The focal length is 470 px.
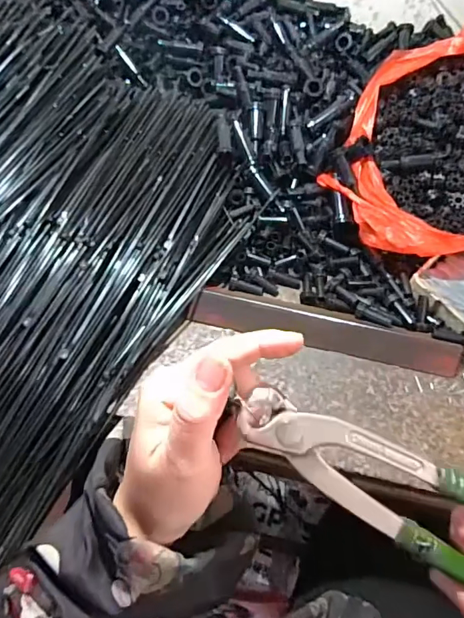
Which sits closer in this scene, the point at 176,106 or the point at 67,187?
the point at 67,187

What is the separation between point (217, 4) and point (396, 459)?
69.9 centimetres

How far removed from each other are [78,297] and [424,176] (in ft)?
1.328

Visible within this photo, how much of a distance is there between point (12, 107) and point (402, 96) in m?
0.442

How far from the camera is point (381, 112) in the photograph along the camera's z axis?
1.794 ft

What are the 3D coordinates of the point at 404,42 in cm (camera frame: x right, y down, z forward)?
(26.7, -41.3, 68.1)

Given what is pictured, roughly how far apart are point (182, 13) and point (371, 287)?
0.496 meters

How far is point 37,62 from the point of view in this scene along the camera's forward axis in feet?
1.666

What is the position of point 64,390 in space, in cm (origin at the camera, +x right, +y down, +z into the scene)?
(-15.3, 7.2, 45.0)

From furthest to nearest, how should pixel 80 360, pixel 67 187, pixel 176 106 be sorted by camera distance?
pixel 176 106 > pixel 67 187 > pixel 80 360

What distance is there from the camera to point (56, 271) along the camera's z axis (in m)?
0.474

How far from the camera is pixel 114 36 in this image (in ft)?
2.196

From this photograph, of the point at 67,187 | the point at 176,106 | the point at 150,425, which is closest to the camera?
the point at 150,425

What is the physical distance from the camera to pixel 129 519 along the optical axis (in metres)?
0.244

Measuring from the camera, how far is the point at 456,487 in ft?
0.710

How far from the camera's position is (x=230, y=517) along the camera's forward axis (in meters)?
0.288

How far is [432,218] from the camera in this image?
1.681 feet

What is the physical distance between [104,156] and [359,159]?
0.293 m

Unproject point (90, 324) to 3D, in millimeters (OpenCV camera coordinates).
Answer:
(-136, 12, 470)

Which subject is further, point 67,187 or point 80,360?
point 67,187

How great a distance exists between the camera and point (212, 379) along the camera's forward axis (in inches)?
8.10

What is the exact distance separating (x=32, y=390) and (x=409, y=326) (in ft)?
1.239
